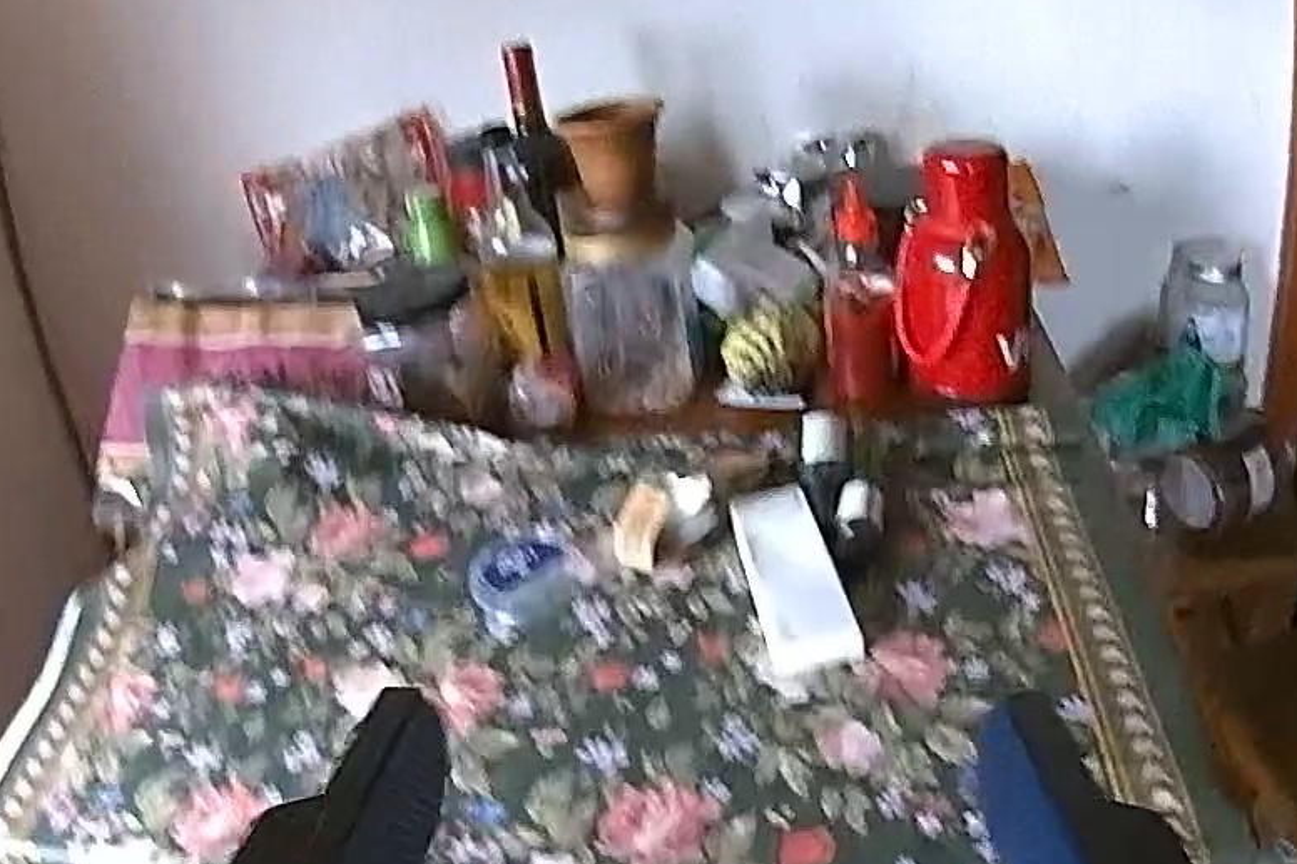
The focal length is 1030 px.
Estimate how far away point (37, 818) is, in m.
0.527
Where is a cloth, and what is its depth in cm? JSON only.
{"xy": [671, 826], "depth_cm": 48.9}
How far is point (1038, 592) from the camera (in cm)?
58.9
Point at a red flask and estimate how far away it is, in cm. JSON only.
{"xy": [960, 253], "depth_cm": 69.8}
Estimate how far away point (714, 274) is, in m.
0.868
